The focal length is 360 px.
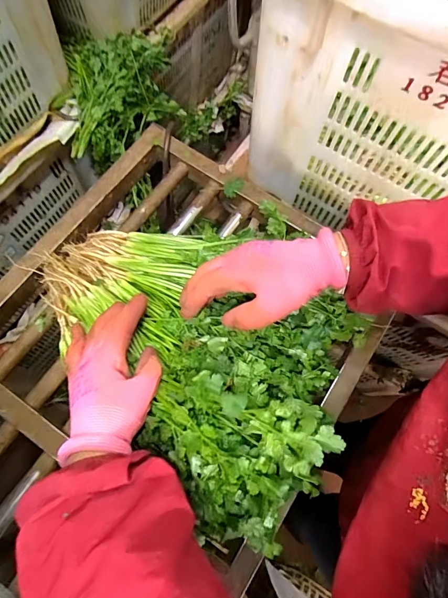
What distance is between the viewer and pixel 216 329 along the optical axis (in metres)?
0.391

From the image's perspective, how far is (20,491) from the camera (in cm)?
40.2

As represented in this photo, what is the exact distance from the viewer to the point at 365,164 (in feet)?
1.475

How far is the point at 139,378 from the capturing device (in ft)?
1.109

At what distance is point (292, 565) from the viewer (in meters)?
1.048

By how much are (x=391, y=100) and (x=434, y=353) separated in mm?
526

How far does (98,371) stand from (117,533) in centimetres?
13.1

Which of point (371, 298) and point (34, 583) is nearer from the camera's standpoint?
point (34, 583)

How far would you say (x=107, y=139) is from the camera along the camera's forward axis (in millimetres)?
703

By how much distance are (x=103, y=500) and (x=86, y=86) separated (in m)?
0.702

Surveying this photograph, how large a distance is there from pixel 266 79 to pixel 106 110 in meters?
0.387

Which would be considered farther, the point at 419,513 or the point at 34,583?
the point at 34,583

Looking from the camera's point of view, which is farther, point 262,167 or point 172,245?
point 262,167

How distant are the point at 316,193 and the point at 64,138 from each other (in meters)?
0.481

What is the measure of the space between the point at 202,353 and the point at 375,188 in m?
0.321

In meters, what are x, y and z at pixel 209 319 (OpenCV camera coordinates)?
(-0.015, 0.022, 0.386)

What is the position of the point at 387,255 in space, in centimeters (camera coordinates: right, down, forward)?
(13.3, -3.6, 29.3)

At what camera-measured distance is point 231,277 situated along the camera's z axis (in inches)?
13.28

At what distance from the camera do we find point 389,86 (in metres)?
0.354

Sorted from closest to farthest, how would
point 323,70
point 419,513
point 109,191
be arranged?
1. point 419,513
2. point 323,70
3. point 109,191

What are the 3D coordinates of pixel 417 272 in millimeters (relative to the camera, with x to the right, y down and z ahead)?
(158, -21, 294)

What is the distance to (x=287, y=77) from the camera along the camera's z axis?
1.345 feet

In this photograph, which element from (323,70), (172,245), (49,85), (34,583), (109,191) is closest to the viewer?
(34,583)
